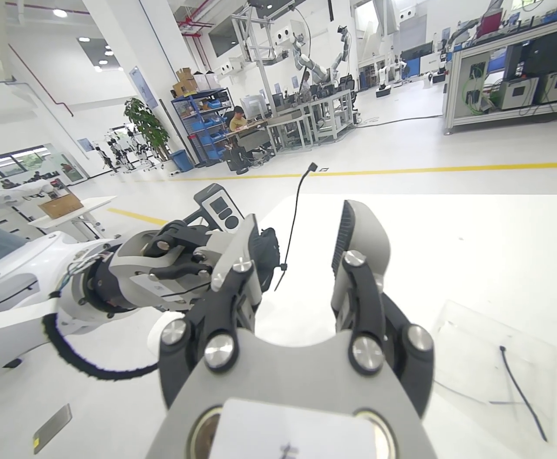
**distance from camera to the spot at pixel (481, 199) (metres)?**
It's about 0.457 m away.

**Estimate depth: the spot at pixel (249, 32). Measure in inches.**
I'd estimate 137.6 in.

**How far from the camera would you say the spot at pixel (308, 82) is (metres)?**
That's 3.754 m.

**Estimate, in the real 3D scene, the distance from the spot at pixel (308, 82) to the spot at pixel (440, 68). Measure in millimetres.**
Just about 3396 mm.

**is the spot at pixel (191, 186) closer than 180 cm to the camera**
no

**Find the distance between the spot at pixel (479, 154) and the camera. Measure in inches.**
Roughly 79.0 in from the viewpoint.

